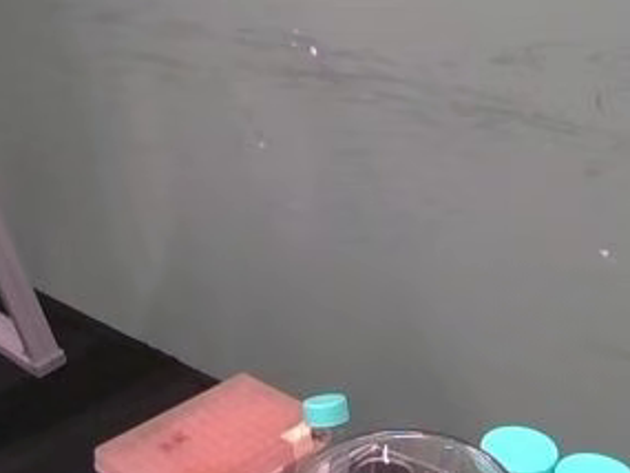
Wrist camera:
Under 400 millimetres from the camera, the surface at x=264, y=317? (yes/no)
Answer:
No
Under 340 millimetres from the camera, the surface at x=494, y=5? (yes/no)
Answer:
No
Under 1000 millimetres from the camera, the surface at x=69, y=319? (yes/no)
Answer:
Yes
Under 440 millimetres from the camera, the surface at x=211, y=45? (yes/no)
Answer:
No
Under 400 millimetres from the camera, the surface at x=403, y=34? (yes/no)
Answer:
No
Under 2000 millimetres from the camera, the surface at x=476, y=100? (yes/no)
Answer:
Yes
